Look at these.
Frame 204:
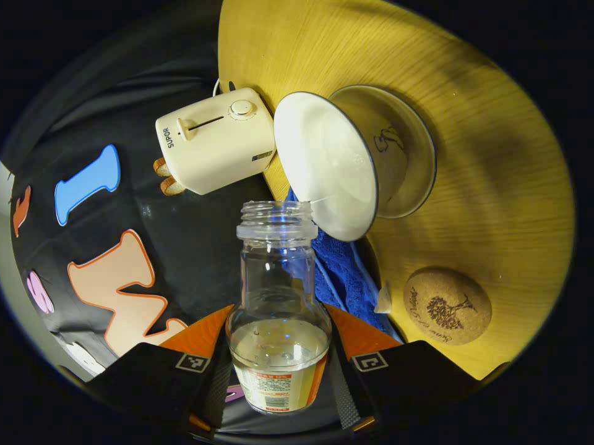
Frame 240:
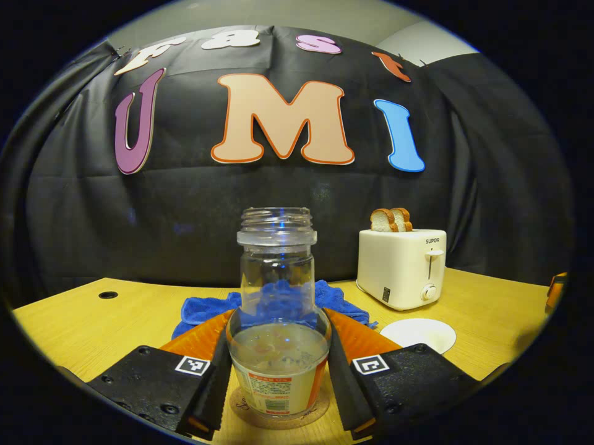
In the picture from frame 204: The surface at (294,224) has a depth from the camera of 8.9 cm.
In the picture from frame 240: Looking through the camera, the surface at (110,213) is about 36.6 cm away.
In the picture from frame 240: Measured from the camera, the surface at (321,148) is 44.4 cm away.
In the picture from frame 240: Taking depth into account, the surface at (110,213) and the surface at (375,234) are 66.6 cm apart.
